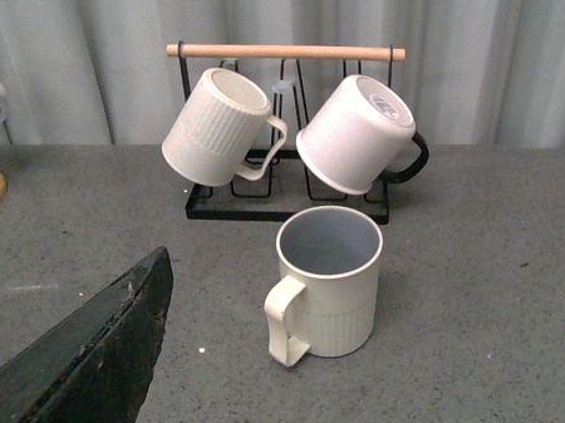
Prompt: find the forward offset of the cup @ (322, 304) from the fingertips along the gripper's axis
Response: 18.6 centimeters

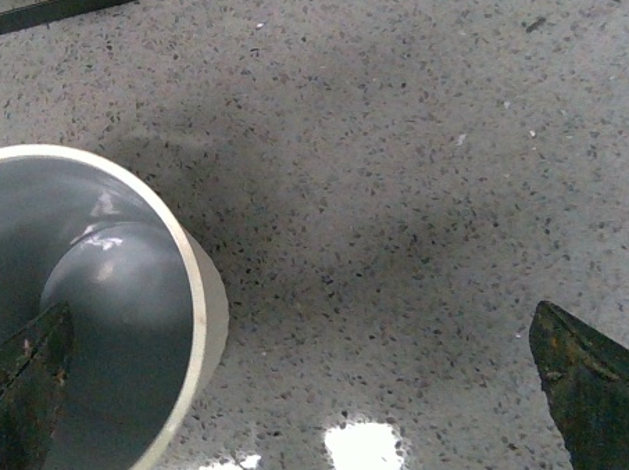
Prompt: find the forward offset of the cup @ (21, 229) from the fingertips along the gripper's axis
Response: 6.5 centimeters

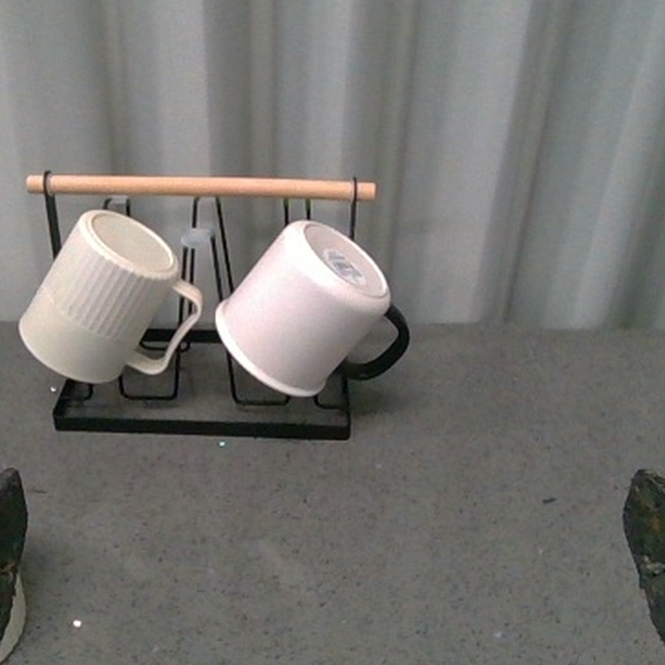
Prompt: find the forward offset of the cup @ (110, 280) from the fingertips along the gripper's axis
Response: 34.3 centimeters

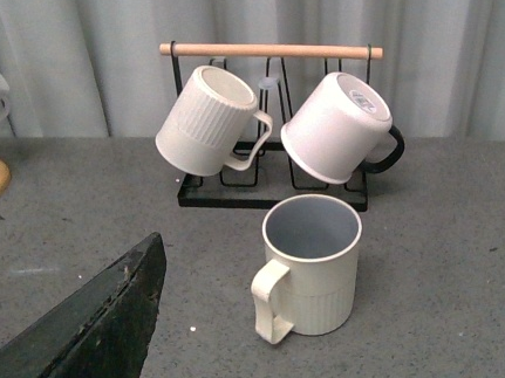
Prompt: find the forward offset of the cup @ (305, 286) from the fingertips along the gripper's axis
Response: 18.5 centimeters

